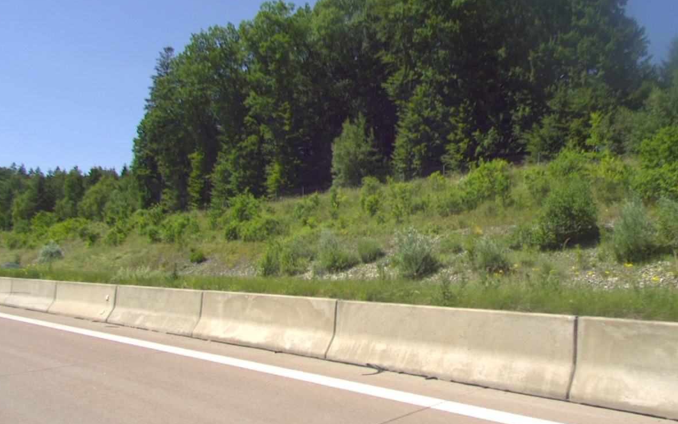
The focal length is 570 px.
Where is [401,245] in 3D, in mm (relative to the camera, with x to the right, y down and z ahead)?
(4048, 2093, 36615)

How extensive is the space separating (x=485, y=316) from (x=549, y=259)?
28223 millimetres

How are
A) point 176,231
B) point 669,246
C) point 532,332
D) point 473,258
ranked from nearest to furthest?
point 532,332
point 669,246
point 473,258
point 176,231

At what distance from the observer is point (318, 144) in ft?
261

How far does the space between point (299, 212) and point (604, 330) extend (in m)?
53.0

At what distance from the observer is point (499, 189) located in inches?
1662

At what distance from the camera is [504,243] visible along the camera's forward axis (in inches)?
1448

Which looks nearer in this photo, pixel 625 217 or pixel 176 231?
pixel 625 217

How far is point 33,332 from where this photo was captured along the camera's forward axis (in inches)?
454

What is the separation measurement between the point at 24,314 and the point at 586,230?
93.3 feet

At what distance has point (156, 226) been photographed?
80.0 metres

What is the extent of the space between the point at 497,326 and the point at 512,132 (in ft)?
186

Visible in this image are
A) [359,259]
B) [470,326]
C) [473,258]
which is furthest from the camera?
[359,259]

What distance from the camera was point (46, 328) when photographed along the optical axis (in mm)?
12314

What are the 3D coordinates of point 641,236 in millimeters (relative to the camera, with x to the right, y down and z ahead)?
(15550, 1198, 28423)

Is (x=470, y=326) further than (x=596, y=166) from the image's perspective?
No

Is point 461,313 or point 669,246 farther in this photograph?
point 669,246

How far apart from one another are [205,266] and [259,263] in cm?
797

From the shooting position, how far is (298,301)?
860cm

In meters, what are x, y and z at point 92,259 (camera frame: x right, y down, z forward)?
(-31.21, 5.98, 74.73)

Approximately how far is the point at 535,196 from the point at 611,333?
37357 millimetres

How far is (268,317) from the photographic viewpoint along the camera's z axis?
9.05 metres

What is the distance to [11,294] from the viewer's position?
58.1ft
